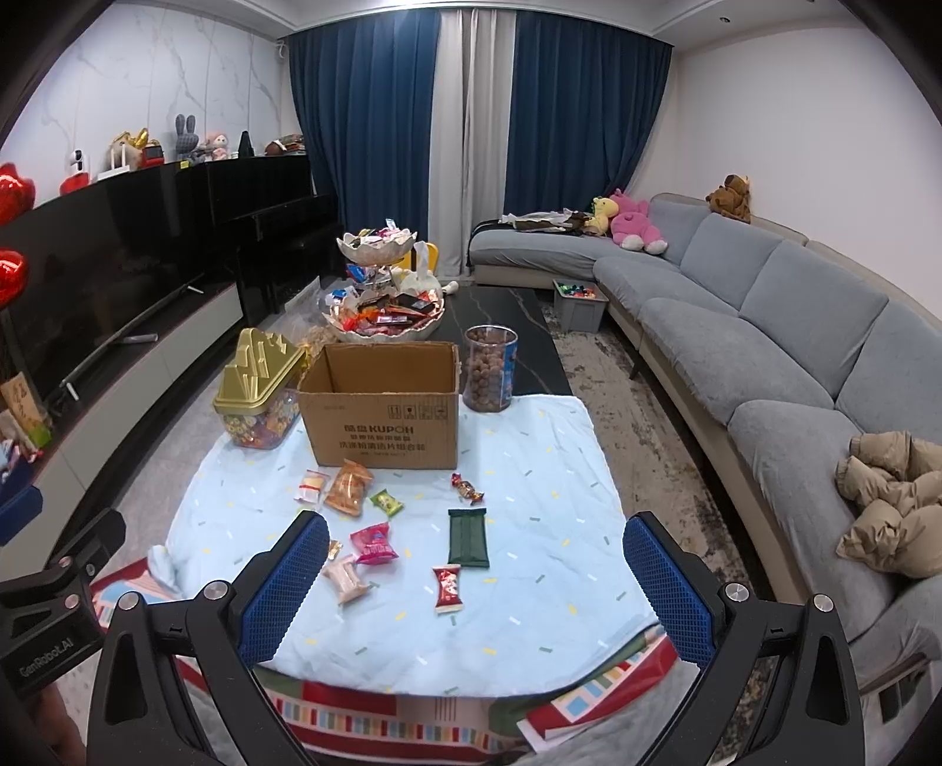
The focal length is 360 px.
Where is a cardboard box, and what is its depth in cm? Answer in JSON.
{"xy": [380, 407], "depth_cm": 48.6}
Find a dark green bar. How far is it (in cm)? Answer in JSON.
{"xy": [468, 538], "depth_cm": 46.2}
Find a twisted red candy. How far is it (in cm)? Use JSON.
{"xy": [467, 488], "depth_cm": 52.4}
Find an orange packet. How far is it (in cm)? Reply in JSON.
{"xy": [349, 488], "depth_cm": 48.9}
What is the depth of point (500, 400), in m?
0.685
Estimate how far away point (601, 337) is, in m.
1.914
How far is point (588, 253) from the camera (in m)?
1.967
